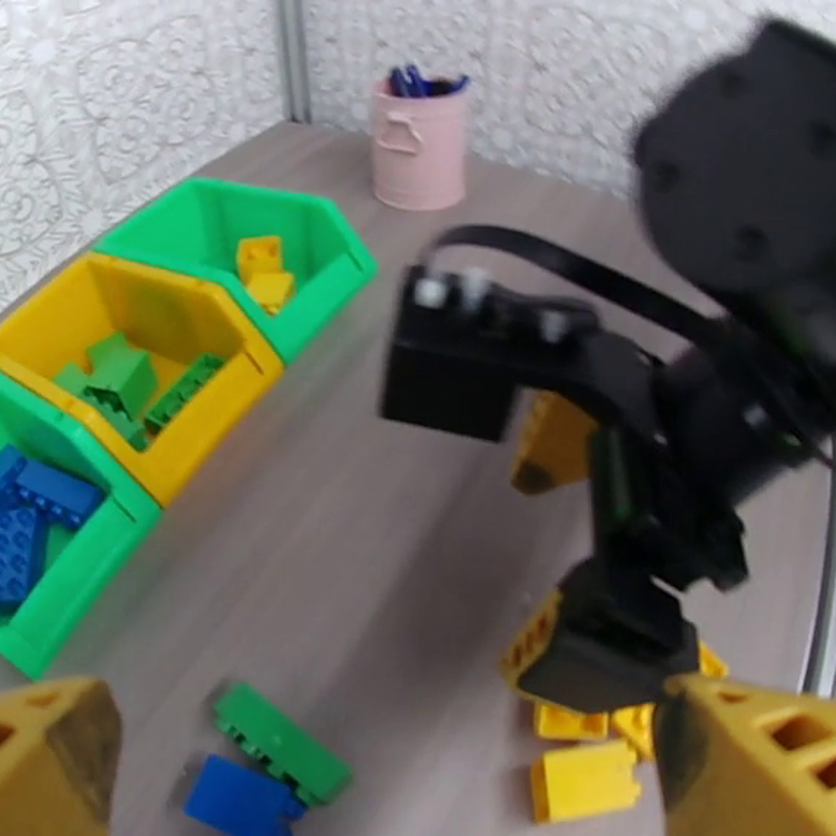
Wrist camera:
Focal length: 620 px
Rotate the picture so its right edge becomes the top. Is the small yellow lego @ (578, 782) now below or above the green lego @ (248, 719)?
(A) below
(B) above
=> (B)
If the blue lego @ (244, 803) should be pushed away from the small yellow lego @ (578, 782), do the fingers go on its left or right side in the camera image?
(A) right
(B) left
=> (A)
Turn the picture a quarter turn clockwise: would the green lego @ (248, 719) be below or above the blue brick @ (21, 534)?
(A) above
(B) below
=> (B)
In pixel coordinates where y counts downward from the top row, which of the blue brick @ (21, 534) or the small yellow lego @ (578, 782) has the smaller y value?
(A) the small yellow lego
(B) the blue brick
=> (B)
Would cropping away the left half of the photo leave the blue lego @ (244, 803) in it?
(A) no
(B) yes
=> (A)
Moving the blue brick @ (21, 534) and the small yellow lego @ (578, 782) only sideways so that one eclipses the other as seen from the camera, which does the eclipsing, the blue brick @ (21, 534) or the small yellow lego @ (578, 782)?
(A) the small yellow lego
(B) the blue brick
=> (A)
